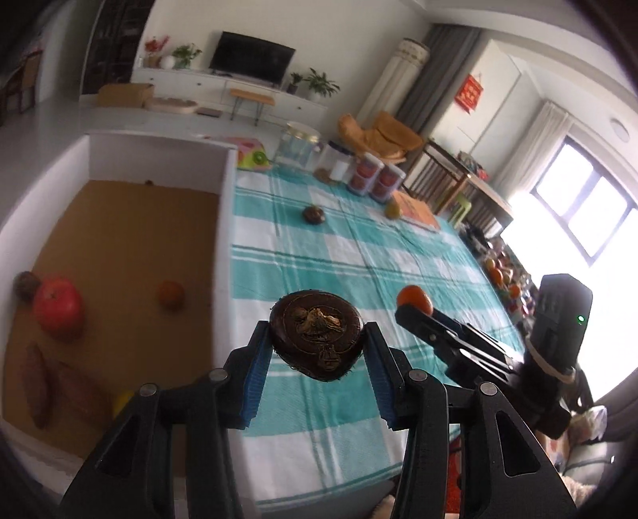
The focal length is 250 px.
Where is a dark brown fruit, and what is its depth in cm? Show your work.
Location: (315, 327)
Opposite edges: (271, 310), (359, 354)
Apparent size = sqrt((359 - 271)^2 + (354 - 310)^2) = 98 px
Real size ≈ 4.5 cm
Distance from the camera = focal length * real size / apparent size = 250 * 4.5 / 98 = 11.5 cm
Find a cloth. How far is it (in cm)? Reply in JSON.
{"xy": [318, 440], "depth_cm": 22.8}
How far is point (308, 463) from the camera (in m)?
0.204
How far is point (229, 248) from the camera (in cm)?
23.0
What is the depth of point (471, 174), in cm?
178.9
